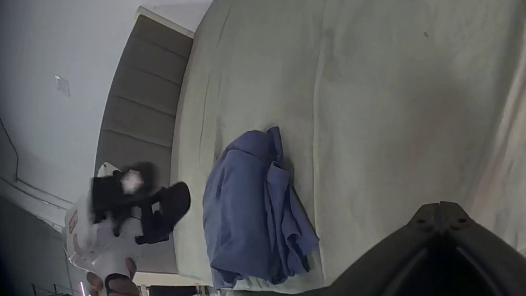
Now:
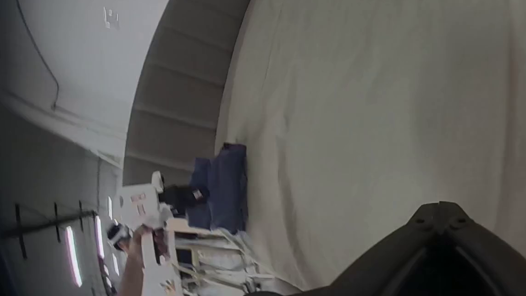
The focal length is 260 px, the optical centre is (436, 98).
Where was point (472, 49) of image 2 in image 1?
[303, 87]
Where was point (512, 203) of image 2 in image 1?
[320, 173]
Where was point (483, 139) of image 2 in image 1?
[307, 138]
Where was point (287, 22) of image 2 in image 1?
[214, 84]
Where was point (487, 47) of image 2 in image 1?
[309, 84]
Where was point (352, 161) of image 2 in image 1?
hidden
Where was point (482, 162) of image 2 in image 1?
[307, 152]
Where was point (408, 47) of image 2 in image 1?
[277, 92]
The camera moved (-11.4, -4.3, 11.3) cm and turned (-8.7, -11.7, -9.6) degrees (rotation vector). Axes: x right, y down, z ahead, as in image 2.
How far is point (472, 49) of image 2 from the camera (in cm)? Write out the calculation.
Same point in image 1: (303, 87)
Lens distortion: too large to triangulate
Estimated depth ≈ 18.4 cm
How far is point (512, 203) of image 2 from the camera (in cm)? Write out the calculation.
Same point in image 1: (320, 173)
Lens distortion: too large to triangulate
Estimated depth ≈ 14.2 cm
